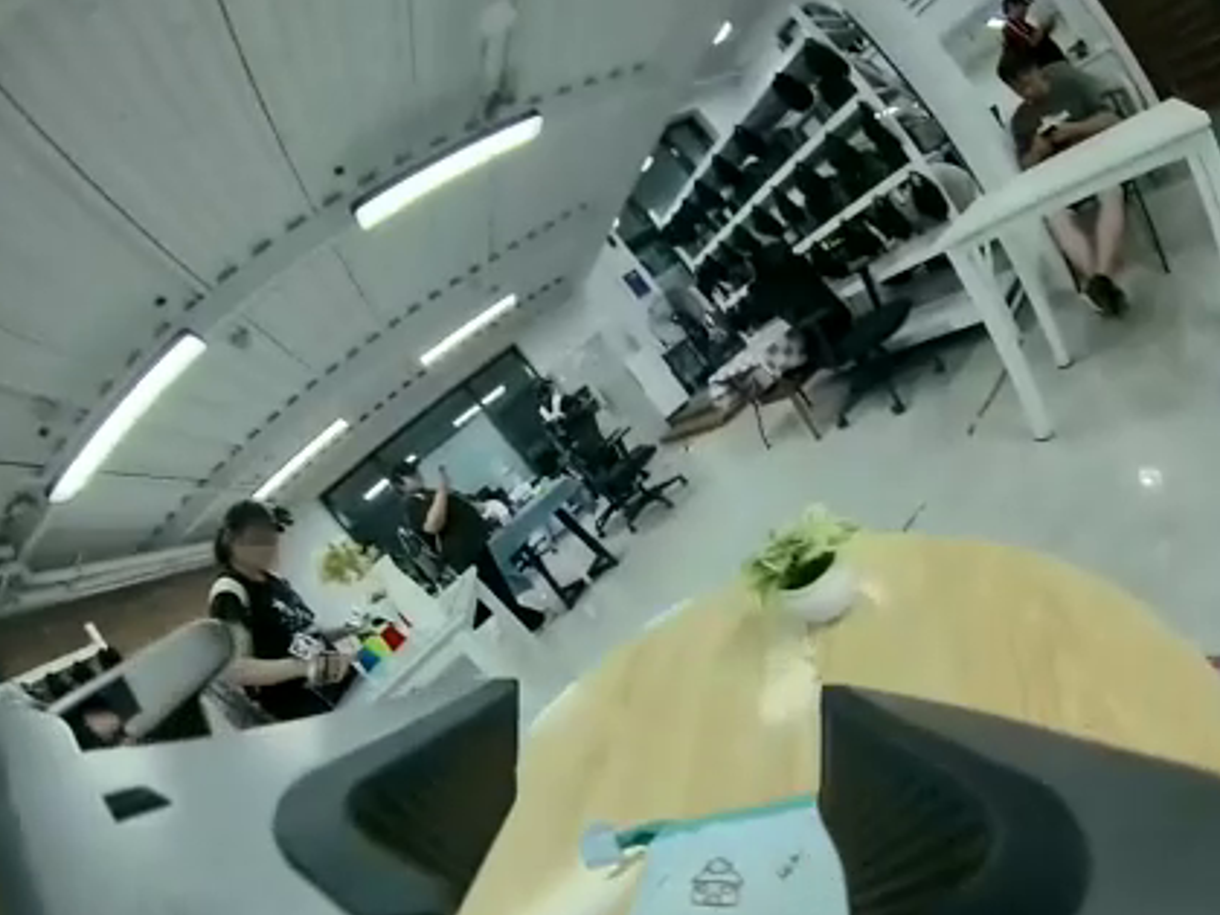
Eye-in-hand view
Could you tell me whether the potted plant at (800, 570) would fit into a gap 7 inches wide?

yes

